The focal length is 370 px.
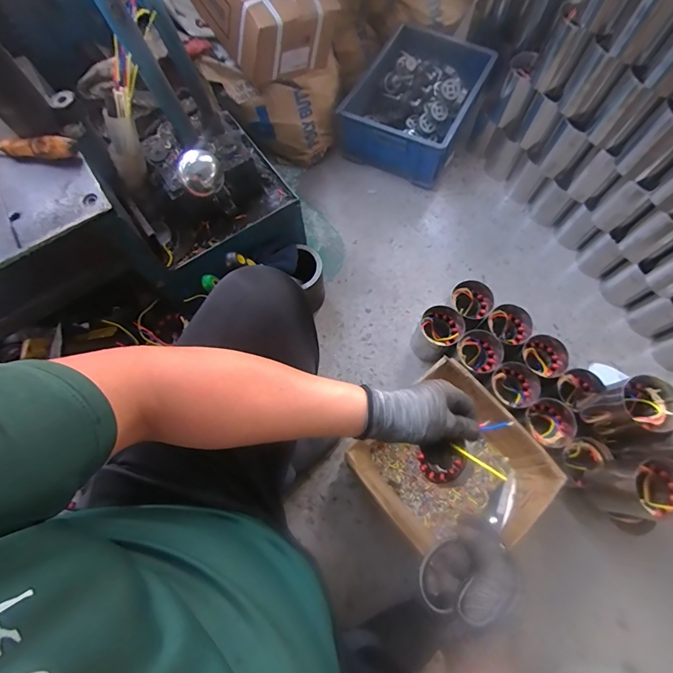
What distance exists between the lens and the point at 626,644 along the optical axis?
0.646 metres

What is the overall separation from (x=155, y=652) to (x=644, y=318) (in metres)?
1.056

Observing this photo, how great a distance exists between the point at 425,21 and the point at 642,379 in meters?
1.070

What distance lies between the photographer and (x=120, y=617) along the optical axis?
22.7 cm

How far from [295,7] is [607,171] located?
2.419 ft

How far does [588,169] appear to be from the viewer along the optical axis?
0.805 metres

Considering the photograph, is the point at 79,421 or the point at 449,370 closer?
the point at 79,421

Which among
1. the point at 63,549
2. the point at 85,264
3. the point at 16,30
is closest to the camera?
the point at 63,549

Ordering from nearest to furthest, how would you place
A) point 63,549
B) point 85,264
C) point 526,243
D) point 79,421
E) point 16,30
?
point 63,549
point 79,421
point 85,264
point 16,30
point 526,243

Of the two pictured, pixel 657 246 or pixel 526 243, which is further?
pixel 526 243

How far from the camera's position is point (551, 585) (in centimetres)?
72.1

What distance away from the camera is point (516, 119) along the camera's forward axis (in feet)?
2.933

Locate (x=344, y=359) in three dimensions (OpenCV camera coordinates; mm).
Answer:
(20, 55, 871)

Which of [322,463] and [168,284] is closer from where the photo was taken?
[168,284]

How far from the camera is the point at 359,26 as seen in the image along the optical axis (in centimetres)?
101.7

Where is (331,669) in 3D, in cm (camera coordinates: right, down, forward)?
(-0.5, 30.6, 34.0)

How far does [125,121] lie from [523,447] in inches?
34.25

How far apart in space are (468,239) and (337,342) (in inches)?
16.96

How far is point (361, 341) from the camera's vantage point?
0.893 meters

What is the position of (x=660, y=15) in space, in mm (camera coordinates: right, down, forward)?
(510, -505, 583)

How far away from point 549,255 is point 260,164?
0.751 m

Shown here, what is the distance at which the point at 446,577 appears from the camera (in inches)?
14.95

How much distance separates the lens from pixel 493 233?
985mm
